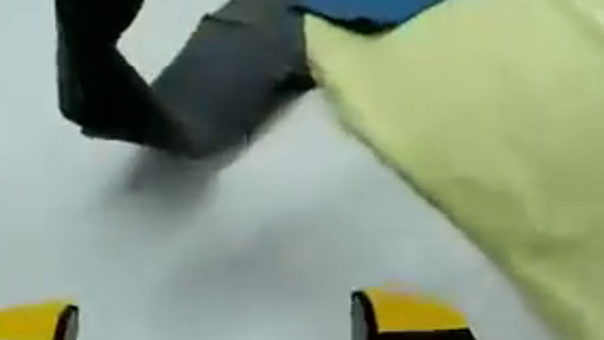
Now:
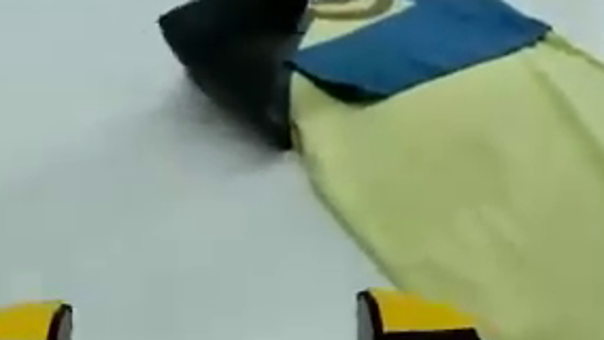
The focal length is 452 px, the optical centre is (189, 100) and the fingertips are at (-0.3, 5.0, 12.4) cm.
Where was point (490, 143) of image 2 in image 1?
[507, 56]
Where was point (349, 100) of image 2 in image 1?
[365, 33]
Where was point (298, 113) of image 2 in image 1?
[315, 52]
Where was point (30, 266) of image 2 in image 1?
[69, 262]
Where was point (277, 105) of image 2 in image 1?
[292, 49]
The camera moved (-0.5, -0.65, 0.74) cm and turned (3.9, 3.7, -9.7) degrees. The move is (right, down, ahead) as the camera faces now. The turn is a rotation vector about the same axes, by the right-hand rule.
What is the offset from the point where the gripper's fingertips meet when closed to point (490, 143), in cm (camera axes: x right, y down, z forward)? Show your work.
Same point in image 1: (507, 56)
Lens distortion: too large to triangulate
Estimated depth ≈ 25.7 cm
Right of the camera ≈ 20.5 cm
Down from the camera ≈ 2.9 cm
Offset = (right, down, depth) − fingertips = (20.5, 2.9, 25.7) − (-0.3, 5.0, 12.4) = (20.8, -2.1, 13.3) cm
Between the fingers? no
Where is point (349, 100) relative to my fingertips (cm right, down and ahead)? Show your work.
Same point in image 1: (365, 33)
Lens distortion: too large to triangulate
Estimated depth ≈ 31.3 cm
Right of the camera ≈ 11.6 cm
Down from the camera ≈ 0.0 cm
Offset = (right, down, depth) − fingertips = (11.6, 0.0, 31.3) − (-0.3, 5.0, 12.4) = (11.9, -5.0, 18.9) cm
Between the fingers? no
